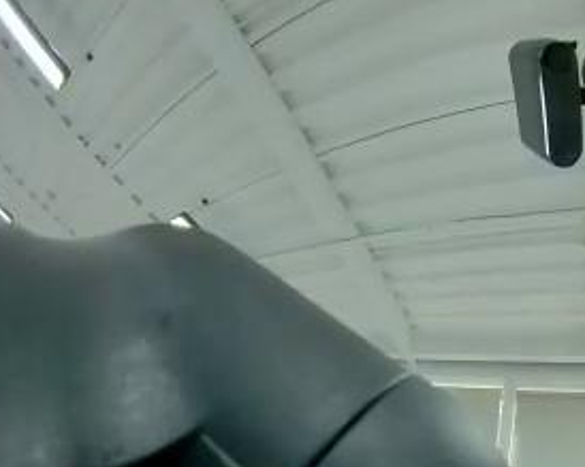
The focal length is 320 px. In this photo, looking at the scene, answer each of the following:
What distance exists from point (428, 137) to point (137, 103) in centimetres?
197.3

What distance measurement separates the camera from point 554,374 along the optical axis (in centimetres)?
204.4

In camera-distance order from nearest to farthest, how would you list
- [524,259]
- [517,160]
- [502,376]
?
[517,160] → [524,259] → [502,376]

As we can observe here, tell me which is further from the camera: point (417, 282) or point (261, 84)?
point (417, 282)

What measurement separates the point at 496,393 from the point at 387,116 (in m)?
2.49

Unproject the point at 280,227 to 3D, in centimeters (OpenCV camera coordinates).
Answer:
(-9.1, -5.0, 263.1)

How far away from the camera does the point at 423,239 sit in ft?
7.02

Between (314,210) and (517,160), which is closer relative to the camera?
(517,160)

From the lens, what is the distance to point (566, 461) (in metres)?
1.47

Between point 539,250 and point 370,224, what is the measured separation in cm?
115.9

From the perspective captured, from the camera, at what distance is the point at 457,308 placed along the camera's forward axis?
238.4 centimetres

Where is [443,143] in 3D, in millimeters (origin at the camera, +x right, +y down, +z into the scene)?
(770, -522, 1676)

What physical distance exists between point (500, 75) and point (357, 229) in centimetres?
133.0

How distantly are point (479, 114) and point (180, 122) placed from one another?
1861 mm

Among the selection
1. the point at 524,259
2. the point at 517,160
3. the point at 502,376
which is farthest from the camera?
the point at 502,376

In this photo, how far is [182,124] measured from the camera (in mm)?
2358

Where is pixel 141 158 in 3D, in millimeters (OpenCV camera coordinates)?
(-1223, -646, 2775)

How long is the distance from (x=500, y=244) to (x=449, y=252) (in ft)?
1.20

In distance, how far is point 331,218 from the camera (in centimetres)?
221.7

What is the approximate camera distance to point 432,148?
5.636 ft

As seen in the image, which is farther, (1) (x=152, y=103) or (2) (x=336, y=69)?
(1) (x=152, y=103)

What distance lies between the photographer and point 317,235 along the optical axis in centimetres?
252.3

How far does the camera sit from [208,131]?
2.31 meters
